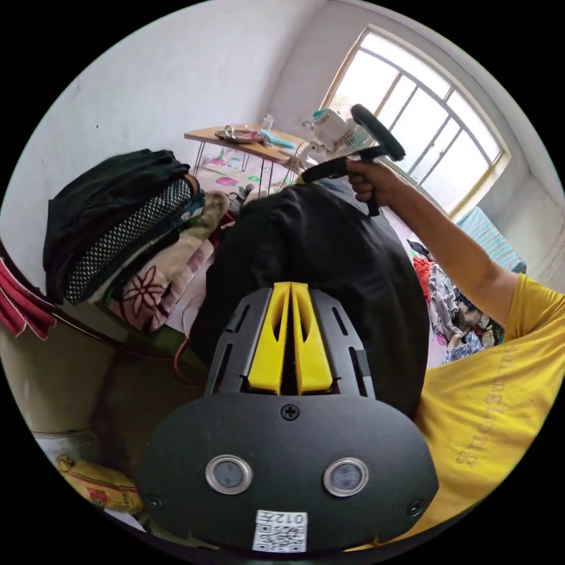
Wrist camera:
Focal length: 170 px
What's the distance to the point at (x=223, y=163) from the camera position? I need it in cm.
128.0
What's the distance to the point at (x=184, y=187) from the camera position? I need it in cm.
35.6
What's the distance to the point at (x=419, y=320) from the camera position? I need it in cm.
24.4
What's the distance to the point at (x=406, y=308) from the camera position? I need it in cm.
24.6
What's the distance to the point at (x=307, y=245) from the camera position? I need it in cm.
23.8
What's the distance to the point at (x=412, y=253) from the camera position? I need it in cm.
158.5
